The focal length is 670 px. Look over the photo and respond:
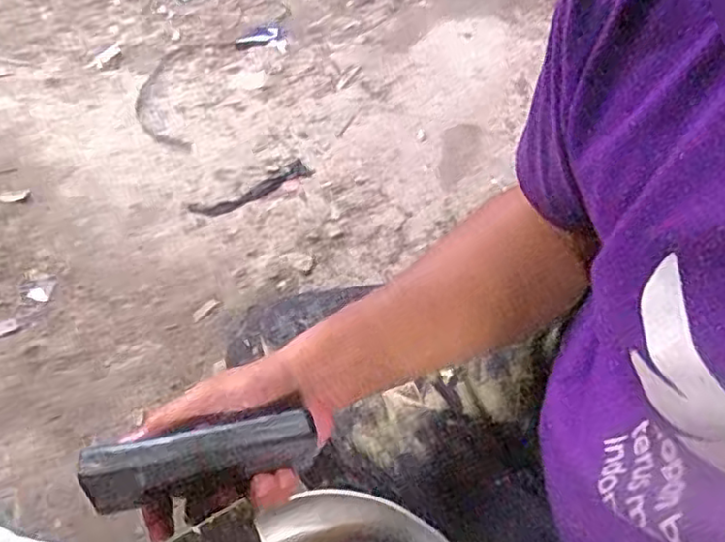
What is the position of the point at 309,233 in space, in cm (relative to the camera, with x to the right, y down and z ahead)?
(-8.5, -6.0, 107.7)

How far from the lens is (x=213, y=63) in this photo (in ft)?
4.487

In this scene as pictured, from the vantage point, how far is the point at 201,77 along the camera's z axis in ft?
4.366

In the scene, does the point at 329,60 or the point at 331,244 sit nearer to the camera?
the point at 331,244

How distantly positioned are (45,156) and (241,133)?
0.347m

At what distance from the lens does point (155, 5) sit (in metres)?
1.509

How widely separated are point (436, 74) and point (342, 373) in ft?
3.287

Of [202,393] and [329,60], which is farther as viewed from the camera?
[329,60]

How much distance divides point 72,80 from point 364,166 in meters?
0.633

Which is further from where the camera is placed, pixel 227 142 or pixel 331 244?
pixel 227 142

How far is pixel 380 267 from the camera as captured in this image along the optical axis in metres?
1.038

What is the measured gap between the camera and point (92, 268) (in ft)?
3.357

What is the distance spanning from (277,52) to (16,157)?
54.9 centimetres

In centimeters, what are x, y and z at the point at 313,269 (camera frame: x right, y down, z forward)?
(-7.6, -0.2, 103.0)

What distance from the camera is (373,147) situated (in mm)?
1208

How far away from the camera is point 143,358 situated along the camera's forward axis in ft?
3.055

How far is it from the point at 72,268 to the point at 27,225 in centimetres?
12.9

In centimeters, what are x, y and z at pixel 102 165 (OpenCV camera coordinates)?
(-45.5, -18.4, 116.4)

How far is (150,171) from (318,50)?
47.0cm

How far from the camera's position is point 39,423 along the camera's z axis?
2.822ft

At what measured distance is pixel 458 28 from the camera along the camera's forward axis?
1.436 metres

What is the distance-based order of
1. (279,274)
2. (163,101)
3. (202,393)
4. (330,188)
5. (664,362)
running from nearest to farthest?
(664,362), (202,393), (279,274), (330,188), (163,101)

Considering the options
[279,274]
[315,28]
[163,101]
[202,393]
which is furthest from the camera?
[315,28]
